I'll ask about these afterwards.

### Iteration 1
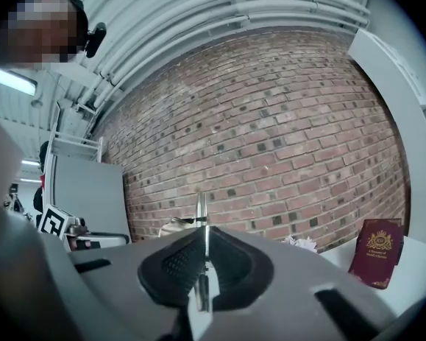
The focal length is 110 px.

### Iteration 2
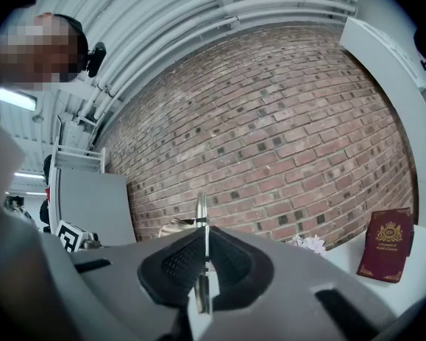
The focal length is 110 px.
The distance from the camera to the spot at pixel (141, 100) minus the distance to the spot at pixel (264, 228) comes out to 20.0 in.
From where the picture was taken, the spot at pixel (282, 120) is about 18.9 in away.
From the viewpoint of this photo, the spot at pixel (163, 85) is 33.8 in away.
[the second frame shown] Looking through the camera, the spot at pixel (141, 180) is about 31.1 in away.
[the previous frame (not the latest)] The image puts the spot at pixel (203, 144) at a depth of 24.2 in.
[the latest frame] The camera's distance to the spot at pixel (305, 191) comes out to 16.3 in.
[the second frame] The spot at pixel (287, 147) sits 18.3 in from the camera.
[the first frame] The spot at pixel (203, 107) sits 25.4 in from the camera.
